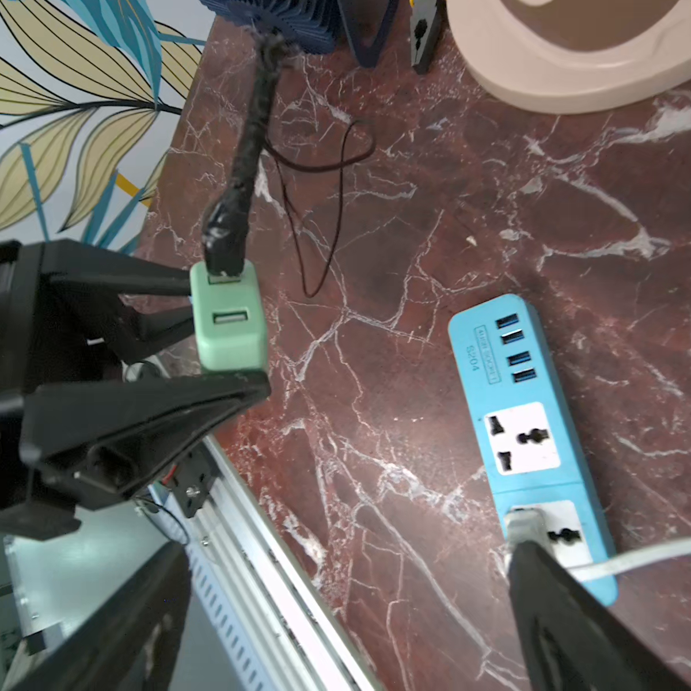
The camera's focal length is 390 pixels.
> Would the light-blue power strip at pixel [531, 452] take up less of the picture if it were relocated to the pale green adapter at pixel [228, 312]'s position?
No
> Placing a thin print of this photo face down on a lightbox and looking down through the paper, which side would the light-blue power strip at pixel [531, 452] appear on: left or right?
Left
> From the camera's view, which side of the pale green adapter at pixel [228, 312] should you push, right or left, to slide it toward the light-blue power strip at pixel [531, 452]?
Left
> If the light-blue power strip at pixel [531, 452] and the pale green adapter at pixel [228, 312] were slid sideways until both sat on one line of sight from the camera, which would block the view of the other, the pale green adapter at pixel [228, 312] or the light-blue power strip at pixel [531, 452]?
The pale green adapter
